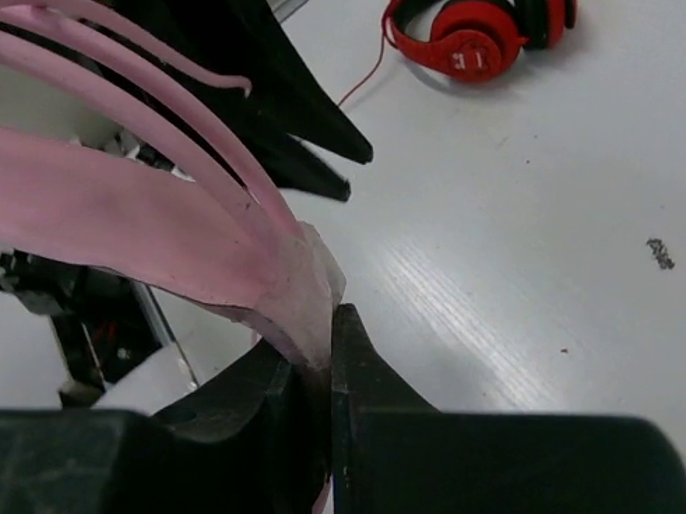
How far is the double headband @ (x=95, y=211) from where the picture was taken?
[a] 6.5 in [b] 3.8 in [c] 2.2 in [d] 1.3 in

[b] 3.8 in

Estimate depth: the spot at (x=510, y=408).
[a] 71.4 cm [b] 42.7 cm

[b] 42.7 cm

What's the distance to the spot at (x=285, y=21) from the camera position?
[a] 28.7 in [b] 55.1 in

[a] 28.7 in

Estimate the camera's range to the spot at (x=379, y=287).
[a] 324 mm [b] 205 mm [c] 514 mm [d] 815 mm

[c] 514 mm

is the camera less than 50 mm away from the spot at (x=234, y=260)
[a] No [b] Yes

[a] No

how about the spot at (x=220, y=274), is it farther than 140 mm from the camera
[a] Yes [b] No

[b] No

